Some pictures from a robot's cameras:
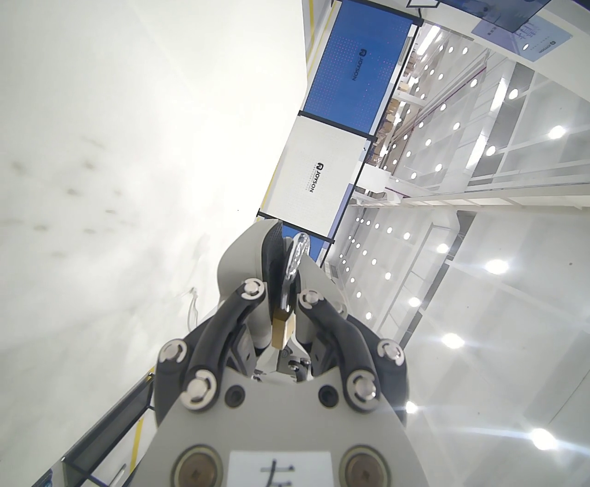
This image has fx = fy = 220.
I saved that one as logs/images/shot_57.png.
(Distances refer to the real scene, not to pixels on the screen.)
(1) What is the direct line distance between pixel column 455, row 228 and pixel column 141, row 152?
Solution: Roughly 10.64 m.
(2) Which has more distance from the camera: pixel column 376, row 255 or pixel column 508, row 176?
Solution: Pixel column 376, row 255, I'd say.
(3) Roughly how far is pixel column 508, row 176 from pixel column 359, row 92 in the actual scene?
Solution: Around 7.06 m, point to point.
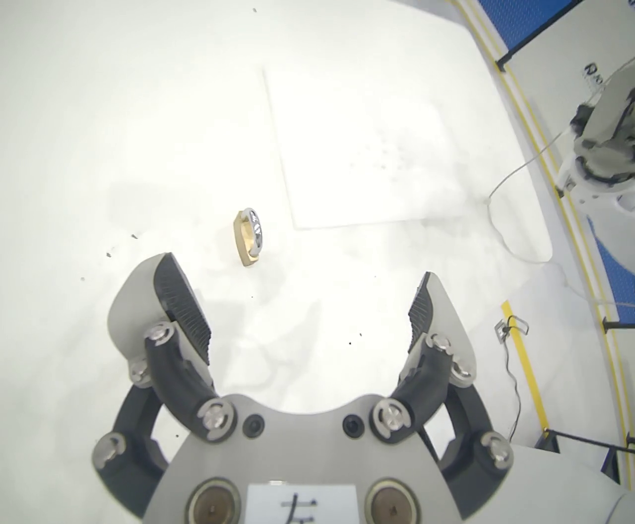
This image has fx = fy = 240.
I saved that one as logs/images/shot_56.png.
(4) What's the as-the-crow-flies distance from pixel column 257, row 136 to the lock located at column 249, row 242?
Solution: About 0.13 m apart.
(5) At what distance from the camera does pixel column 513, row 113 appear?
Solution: It's roughly 2.12 m from the lens.
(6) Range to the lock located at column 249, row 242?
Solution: 0.20 m or so.
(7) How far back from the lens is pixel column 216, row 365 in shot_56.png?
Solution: Roughly 0.21 m from the viewpoint.
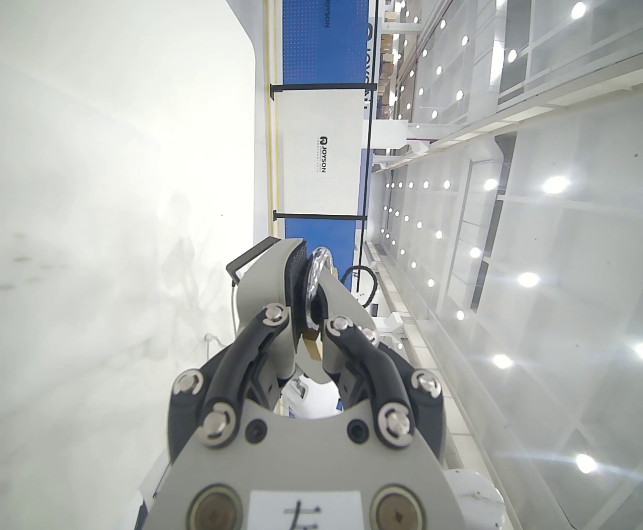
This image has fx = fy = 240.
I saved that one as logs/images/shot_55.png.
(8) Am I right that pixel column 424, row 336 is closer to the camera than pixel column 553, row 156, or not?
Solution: no
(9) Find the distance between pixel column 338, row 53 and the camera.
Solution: The camera is 2.36 m from pixel column 338, row 53.
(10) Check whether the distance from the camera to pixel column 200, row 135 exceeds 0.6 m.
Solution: no
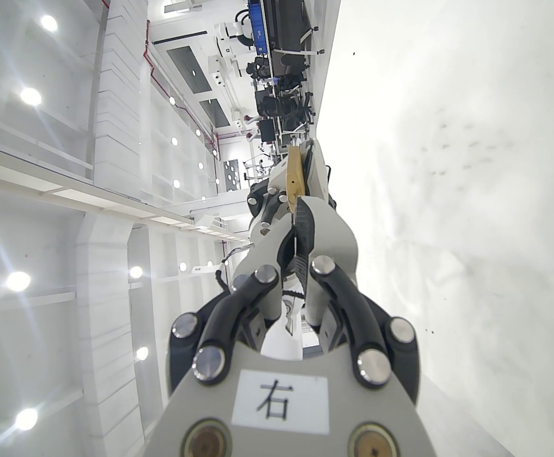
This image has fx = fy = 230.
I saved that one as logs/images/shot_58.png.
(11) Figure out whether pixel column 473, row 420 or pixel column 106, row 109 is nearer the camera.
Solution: Pixel column 473, row 420 is closer.
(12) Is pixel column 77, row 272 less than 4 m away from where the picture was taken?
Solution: yes
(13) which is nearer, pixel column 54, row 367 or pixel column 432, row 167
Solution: Should be pixel column 432, row 167.
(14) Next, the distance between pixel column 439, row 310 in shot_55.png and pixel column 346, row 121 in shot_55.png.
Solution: I get 8.67 m.
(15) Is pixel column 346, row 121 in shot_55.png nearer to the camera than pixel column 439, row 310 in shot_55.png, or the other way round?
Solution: pixel column 346, row 121 in shot_55.png
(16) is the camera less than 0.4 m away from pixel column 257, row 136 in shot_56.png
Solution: yes
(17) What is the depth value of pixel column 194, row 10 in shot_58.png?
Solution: Approximately 4.55 m.
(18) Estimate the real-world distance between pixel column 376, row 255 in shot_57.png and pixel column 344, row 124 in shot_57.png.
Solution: Roughly 11.19 m in a straight line.
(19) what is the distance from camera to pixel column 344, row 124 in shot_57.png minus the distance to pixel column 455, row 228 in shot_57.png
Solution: Approximately -5.70 m.
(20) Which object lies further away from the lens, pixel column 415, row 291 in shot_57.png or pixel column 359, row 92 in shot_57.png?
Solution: Pixel column 415, row 291 in shot_57.png is further.
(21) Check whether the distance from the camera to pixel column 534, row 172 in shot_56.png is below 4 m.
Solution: yes
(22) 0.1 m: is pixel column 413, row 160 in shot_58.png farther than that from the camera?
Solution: yes
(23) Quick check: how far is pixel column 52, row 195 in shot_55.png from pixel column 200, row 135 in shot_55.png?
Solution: Approximately 0.20 m.
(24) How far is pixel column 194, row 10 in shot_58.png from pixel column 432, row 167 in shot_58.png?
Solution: My estimate is 6.91 m.
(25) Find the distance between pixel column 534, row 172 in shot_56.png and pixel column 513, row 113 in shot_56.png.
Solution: Approximately 0.61 m.
